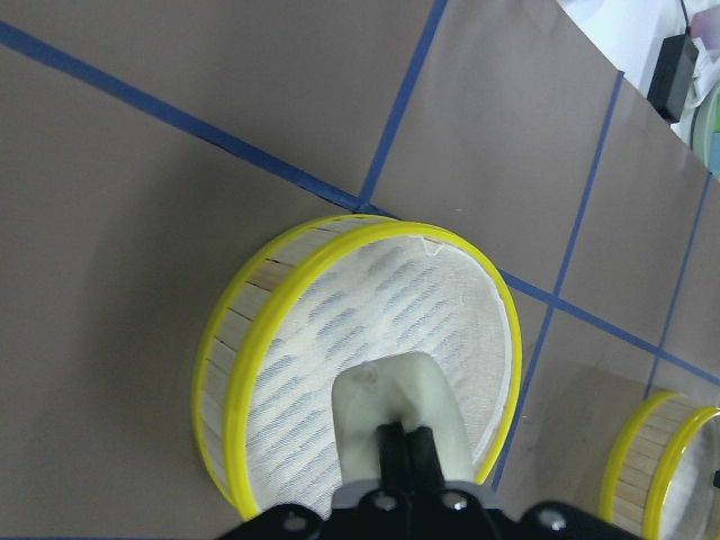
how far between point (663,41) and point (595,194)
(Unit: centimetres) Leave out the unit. 30.5
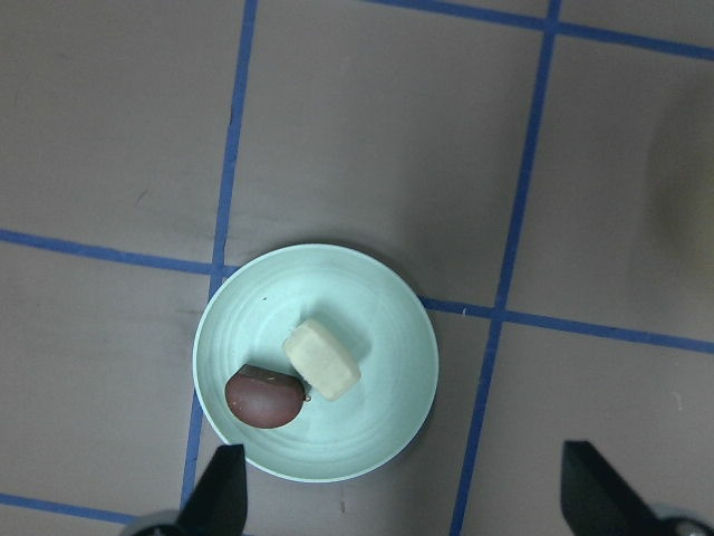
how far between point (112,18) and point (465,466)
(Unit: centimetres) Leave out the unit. 48.4
